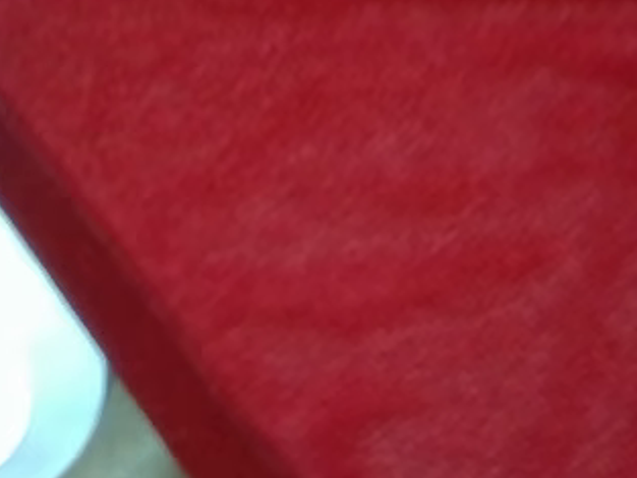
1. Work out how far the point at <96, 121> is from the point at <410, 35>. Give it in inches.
3.3 in
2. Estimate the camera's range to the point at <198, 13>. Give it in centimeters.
31.2 cm
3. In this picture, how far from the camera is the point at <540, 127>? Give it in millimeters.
317 mm
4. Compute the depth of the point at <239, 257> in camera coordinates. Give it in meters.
0.327 m
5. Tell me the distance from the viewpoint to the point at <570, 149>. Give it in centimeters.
31.8 cm
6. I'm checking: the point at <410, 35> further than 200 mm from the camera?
yes
